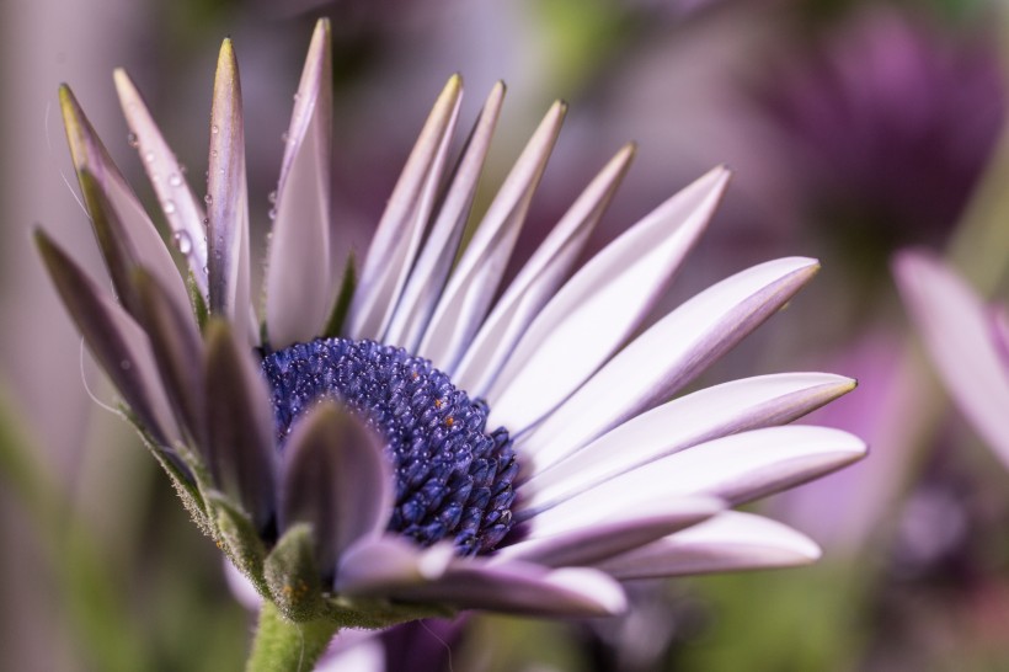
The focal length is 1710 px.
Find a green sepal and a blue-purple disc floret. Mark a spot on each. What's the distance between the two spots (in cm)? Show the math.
Green sepal: pixel (294, 575), depth ~ 7.3 cm
Blue-purple disc floret: pixel (412, 432), depth ~ 9.0 cm
Gap across the image ~ 0.7 cm
Depth gap = 9.0 - 7.3 = 1.7 cm
Straight-line distance = sqrt(gap across the image**2 + depth gap**2) = sqrt(0.7**2 + 1.7**2) = 1.8 cm
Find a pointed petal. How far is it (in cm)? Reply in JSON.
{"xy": [684, 430], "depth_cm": 8.1}
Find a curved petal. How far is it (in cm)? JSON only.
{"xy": [717, 472], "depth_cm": 7.5}
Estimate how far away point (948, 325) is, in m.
0.104
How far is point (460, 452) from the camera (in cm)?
9.0
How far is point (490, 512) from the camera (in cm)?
8.9
